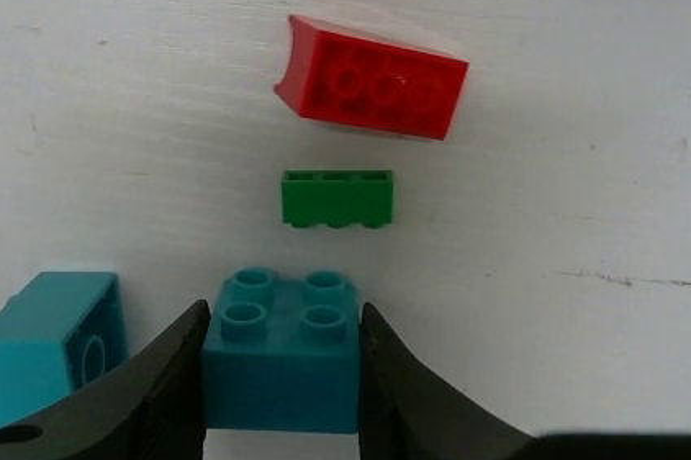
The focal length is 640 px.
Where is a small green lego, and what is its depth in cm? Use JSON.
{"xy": [336, 198], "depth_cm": 13.7}
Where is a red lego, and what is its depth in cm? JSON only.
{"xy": [347, 76], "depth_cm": 11.9}
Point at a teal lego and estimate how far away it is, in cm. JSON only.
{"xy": [56, 336], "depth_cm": 12.8}
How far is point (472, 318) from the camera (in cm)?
15.4
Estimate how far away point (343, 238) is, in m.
0.148
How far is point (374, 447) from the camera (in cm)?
10.0
